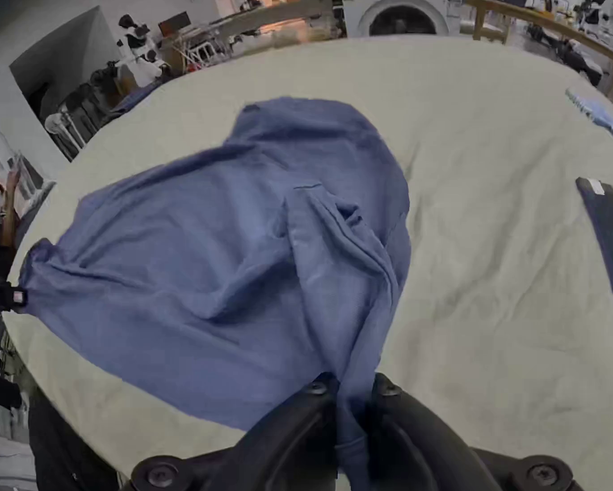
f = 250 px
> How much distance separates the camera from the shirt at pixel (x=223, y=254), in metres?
I'd estimate 0.221m.
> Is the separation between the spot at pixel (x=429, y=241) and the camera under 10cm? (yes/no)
No
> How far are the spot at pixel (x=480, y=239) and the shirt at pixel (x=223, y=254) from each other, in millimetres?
They're about 236mm apart.
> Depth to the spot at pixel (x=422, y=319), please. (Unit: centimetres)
Maybe 18.3cm.
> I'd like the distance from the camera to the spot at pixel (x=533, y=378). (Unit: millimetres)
Roughly 126mm from the viewpoint.
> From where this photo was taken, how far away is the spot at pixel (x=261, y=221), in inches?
Looks like 8.8in.
